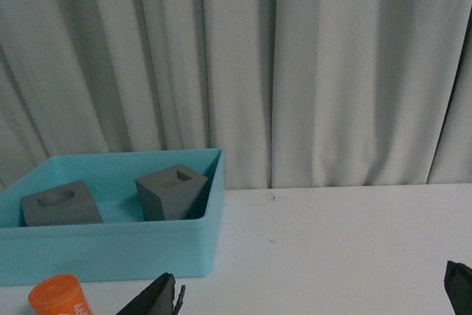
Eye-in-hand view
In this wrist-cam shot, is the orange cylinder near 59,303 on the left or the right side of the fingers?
Left
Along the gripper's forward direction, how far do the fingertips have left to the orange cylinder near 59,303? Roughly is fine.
~17 cm
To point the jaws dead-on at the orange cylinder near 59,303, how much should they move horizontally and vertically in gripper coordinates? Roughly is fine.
23 cm left, 20 cm down
